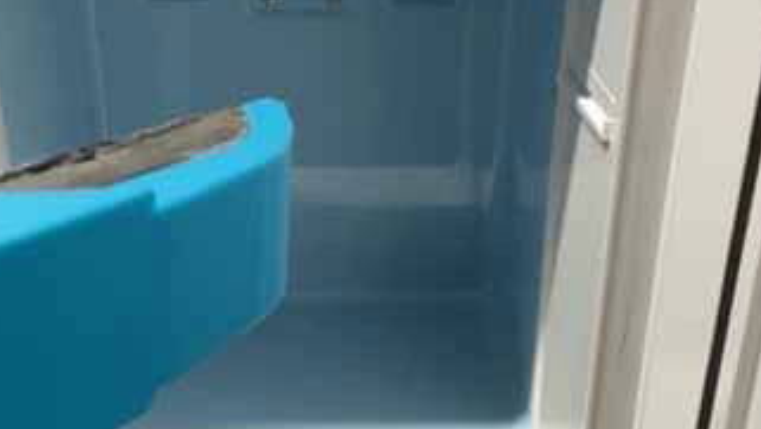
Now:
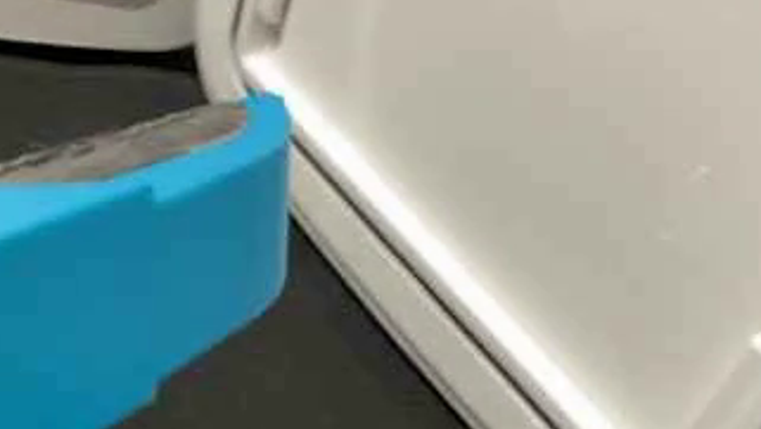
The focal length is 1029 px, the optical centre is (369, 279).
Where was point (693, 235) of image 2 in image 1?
out of view
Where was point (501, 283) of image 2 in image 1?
out of view
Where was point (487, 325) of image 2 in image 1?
out of view
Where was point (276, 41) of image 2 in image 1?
out of view
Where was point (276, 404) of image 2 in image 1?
out of view
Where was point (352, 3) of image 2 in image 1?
out of view
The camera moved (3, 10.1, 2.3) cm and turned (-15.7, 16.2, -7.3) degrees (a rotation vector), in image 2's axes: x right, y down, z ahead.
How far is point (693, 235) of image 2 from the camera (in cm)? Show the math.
In image 1: out of view, so can't triangulate
Depth by eye: about 21.8 cm
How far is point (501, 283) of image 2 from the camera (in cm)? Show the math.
In image 1: out of view, so can't triangulate
Depth by eye: about 26.7 cm
